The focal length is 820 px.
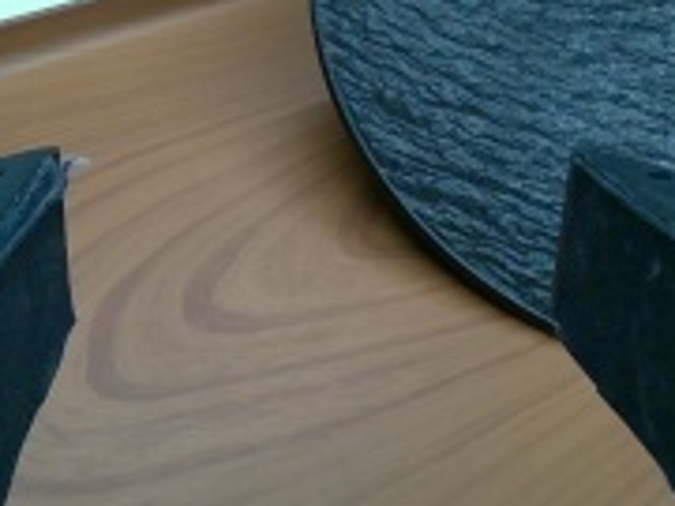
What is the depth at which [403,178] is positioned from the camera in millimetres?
213

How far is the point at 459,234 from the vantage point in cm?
21.1

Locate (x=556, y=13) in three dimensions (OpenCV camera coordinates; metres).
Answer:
(0.061, -0.067, 0.230)

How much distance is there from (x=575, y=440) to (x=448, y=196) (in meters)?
0.07

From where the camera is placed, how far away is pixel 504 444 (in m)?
0.18

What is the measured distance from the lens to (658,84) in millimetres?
227

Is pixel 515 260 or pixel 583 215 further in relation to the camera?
pixel 515 260

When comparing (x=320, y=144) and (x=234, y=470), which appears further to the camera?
(x=320, y=144)

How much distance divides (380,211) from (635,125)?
0.234 feet

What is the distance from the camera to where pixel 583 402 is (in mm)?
194

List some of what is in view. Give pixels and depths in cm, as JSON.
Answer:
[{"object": "tray", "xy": [275, 376], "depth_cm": 18.3}]

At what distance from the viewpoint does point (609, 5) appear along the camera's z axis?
231 millimetres

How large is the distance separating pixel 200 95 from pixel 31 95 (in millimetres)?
51

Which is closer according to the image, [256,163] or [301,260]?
[301,260]

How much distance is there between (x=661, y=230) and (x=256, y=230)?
0.14m

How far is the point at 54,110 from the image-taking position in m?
0.23

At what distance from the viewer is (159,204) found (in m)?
0.21

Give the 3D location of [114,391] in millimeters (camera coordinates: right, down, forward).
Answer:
(-48, 30, 173)
